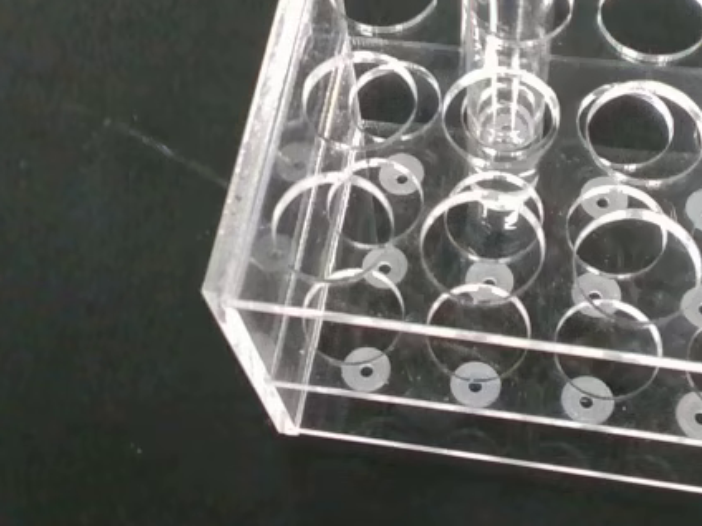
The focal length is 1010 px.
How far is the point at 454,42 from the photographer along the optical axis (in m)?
0.189

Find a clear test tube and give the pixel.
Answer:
(507, 22)

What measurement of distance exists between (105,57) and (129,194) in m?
0.044

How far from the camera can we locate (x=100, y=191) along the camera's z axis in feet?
0.834

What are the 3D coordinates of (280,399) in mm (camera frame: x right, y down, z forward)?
(-14, 27, 201)

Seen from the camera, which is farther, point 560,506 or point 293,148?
point 560,506

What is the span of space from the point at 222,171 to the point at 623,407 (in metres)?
0.112

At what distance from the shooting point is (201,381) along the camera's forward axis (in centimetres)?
22.9

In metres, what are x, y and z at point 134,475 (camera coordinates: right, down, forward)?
(-0.046, 0.046, 0.222)

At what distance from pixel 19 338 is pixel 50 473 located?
0.034 metres

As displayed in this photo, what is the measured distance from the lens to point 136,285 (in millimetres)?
242

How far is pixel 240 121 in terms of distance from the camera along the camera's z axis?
10.22 inches

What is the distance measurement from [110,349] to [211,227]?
3.7 centimetres

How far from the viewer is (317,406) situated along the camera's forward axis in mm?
222

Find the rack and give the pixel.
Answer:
(595, 270)

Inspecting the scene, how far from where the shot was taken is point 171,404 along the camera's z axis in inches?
8.97

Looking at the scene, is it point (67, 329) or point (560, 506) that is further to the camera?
point (67, 329)

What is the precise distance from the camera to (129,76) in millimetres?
269

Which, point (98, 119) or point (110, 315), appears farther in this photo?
point (98, 119)
